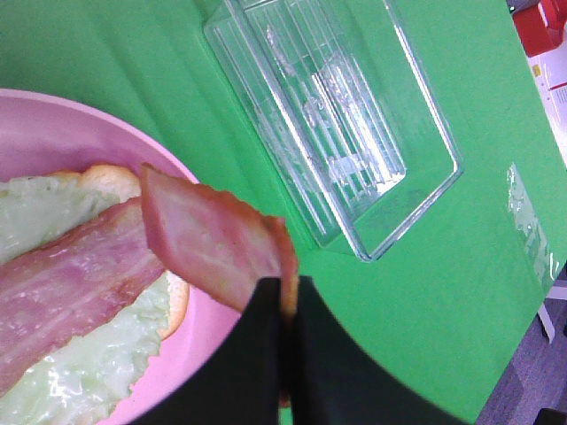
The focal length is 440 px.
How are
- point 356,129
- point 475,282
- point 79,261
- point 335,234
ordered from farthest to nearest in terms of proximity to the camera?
point 475,282 > point 356,129 > point 335,234 > point 79,261

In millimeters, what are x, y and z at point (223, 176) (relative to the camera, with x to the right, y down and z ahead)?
(-37, -11, 277)

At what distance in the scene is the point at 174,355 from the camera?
235 millimetres

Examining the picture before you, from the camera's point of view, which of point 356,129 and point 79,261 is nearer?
point 79,261

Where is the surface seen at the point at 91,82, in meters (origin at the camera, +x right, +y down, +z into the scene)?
(-0.103, -0.060, 0.238)

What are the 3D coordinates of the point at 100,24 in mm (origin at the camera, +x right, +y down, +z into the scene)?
(-100, -93, 244)

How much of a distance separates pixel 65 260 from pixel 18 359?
0.140 feet

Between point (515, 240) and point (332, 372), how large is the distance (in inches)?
18.41

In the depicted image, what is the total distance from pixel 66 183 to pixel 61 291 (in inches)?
1.92

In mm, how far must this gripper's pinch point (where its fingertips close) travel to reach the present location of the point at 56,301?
123

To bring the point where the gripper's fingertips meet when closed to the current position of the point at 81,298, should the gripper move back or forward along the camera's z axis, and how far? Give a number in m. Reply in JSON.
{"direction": "forward", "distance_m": 0.077}

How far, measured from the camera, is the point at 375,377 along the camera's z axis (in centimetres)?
7.1

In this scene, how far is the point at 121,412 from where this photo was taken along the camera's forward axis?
0.727 feet

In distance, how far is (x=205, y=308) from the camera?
245mm

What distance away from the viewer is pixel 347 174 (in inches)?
13.36

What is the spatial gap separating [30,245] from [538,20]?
5.634 ft

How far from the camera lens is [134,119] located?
9.82 inches

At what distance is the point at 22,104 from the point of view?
196mm

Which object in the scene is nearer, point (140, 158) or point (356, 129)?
point (140, 158)

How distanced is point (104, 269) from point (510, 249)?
0.418 meters

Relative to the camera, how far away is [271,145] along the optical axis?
0.961ft

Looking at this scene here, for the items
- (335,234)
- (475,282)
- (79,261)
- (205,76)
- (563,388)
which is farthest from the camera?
(563,388)

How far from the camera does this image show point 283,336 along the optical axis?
10.0 cm

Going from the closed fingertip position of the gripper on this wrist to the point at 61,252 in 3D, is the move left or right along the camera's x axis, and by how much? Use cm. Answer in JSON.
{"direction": "left", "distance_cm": 9.7}

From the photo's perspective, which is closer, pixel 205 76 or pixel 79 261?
pixel 79 261

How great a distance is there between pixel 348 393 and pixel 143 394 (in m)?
0.194

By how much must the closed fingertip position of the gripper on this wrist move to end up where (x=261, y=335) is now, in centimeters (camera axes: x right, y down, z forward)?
(-0.4, -0.4, -3.4)
